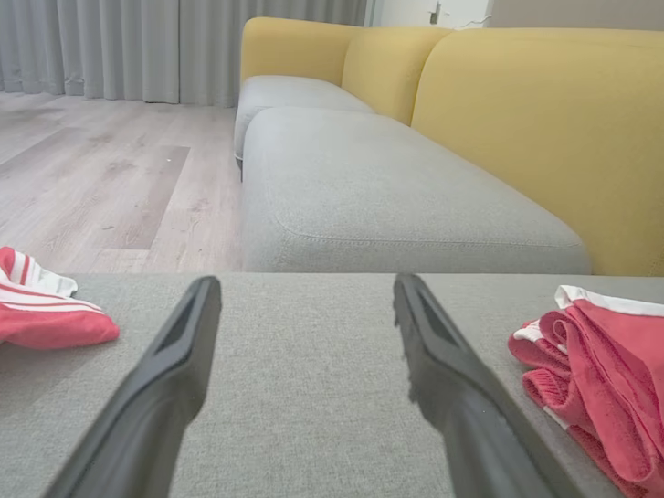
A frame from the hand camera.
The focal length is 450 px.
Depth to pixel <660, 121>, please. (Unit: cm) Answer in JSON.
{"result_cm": 71.5}
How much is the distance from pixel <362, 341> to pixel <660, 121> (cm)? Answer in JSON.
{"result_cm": 66.7}
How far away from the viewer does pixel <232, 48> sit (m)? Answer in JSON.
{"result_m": 3.490}
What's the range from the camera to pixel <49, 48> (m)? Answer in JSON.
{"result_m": 3.228}
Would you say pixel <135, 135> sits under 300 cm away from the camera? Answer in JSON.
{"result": true}
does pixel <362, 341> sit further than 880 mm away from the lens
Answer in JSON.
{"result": false}
